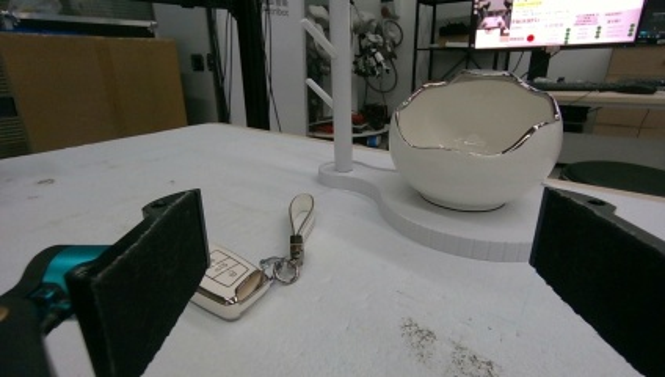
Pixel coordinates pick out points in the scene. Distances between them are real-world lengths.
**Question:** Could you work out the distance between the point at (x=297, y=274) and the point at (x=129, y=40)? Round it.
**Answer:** Around 175 cm

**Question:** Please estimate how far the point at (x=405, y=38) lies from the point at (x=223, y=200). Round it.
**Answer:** Around 304 cm

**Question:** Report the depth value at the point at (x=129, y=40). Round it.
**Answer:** Around 153 cm

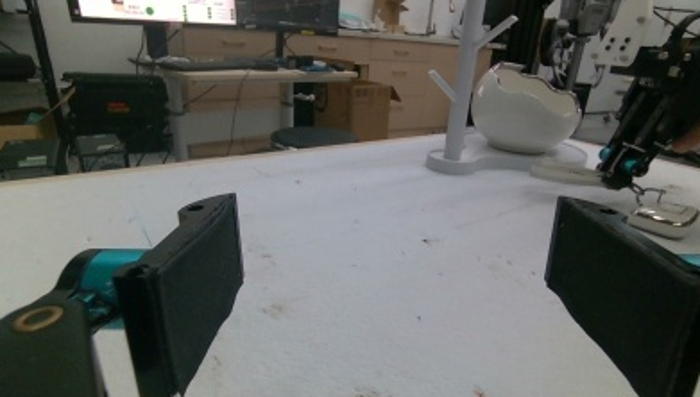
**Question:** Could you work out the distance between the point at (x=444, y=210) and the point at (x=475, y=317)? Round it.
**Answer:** Around 17 cm

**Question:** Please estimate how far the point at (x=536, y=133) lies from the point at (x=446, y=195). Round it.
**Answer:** Around 17 cm

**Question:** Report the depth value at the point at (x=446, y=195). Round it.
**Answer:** Around 40 cm

